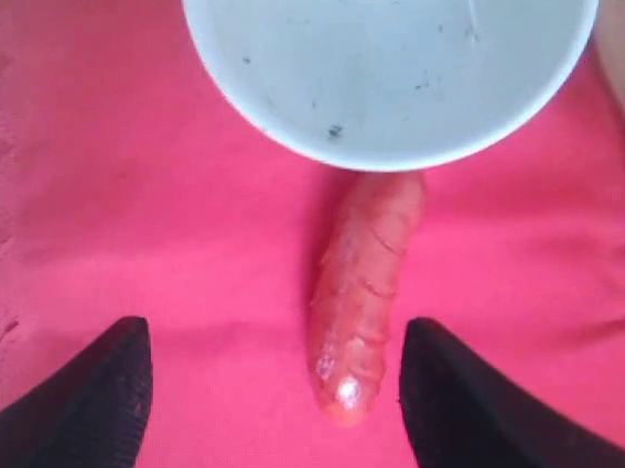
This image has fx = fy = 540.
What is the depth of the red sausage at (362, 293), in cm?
18.2
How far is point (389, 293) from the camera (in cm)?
18.6
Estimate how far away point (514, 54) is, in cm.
18.4
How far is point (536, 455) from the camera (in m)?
0.068
